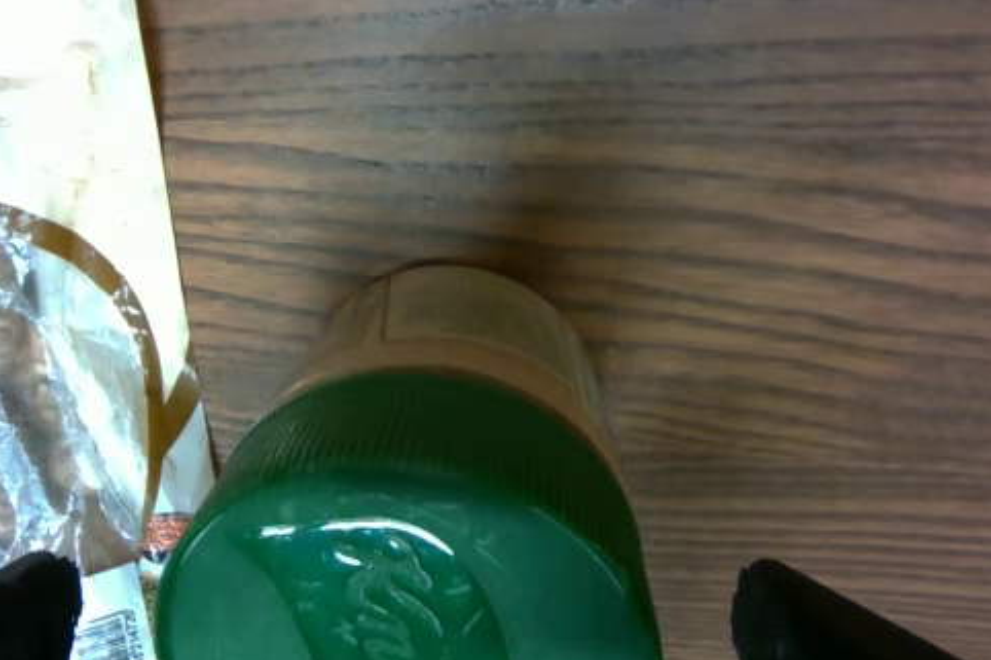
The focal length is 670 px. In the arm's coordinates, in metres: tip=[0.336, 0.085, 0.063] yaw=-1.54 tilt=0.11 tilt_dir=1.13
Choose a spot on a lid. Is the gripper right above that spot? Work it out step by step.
Lid: pixel (406, 578)
Spot straight below the gripper: (416, 591)
Offset right in the picture: about 0.000 m
Offset up in the picture: about 0.013 m
Picture right, in the arm's axes = (cos(yaw), sin(yaw)) = (cos(-1.54), sin(-1.54)) = (0.031, -1.000)
Picture up, in the arm's axes = (-sin(yaw), cos(yaw)) = (1.000, 0.031)
Move = offset right * picture right + offset up * picture up = 0.000 * (0.031, -1.000) + 0.013 * (1.000, 0.031) = (0.013, 0.000) m
New position = tip + move = (0.336, 0.085) + (0.013, 0.000) = (0.349, 0.085) m
Distance to move = sqrt(0.013^2 + 0.000^2) = 0.013 m
Lined up (within 0.02 m)? 0.013 < 0.02, so yes
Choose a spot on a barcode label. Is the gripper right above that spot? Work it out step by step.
Barcode label: pixel (105, 648)
Spot straight below the gripper: (416, 591)
Offset right in the picture: about -0.084 m
Offset up in the picture: about -0.066 m
Picture right, in the arm's axes = (cos(yaw), sin(yaw)) = (cos(-1.54), sin(-1.54)) = (0.031, -1.000)
Picture up, in the arm's axes = (-sin(yaw), cos(yaw)) = (1.000, 0.031)
Move = offset right * picture right + offset up * picture up = -0.084 * (0.031, -1.000) + (-0.066) * (1.000, 0.031) = (-0.069, 0.082) m
New position = tip + move = (0.336, 0.085) + (-0.069, 0.082) = (0.267, 0.167) m
Distance to move = sqrt((-0.069)^2 + 0.082^2) = 0.107 m
Lined up (within 0.02 m)? 0.107 >= 0.02, so no
